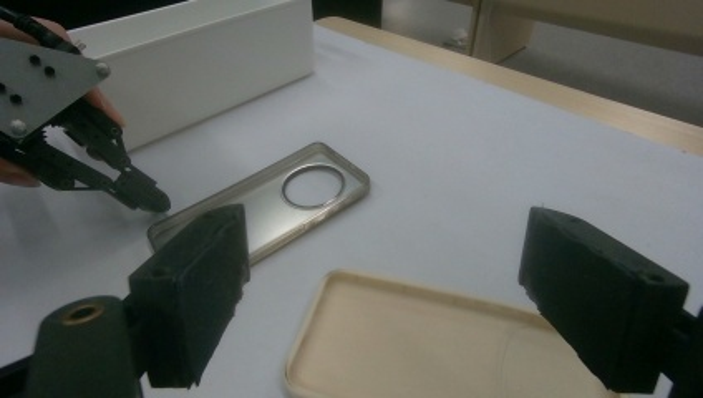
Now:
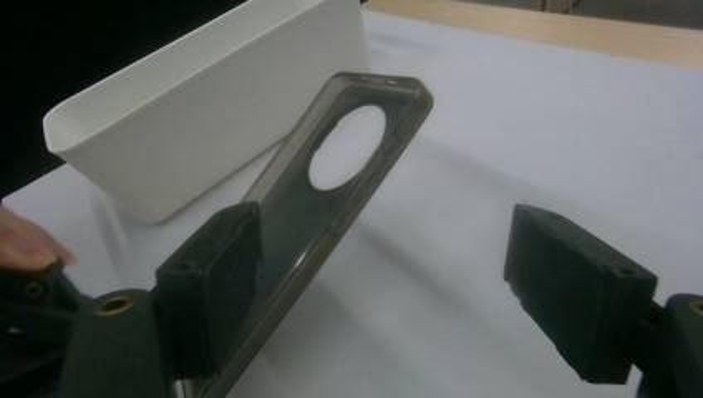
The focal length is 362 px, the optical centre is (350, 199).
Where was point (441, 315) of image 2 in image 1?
[346, 219]
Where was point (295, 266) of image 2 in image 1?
moved
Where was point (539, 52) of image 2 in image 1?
[439, 73]
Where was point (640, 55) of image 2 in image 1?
[505, 87]
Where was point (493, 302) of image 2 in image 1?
[381, 212]
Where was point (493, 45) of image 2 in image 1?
[409, 64]
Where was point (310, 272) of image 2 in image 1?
moved
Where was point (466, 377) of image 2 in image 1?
[357, 250]
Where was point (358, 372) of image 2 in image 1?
[284, 249]
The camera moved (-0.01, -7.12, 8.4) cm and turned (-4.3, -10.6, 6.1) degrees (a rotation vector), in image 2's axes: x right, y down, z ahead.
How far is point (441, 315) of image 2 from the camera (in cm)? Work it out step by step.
Same point in image 1: (346, 219)
Lens distortion: small
Without the rotation = (346, 219) rotated by (4.3, 10.6, -6.1) degrees = (414, 189)
Shift in y = 189 - 315 = -126 px
Pixels from centre = 189 - 199 = -10 px
Depth = (focal length × move down - pixels from centre × move ahead) / shift = (362 × (-7.12) - (-10) × 8.4) / (-126) = (-2577.44 - (-84)) / (-126) = -2493.44 / (-126) = 19.8 cm
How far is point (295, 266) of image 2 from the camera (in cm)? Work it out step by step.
Same point in image 1: it moved, so can't triangulate
Estimated depth ≈ 13.6 cm
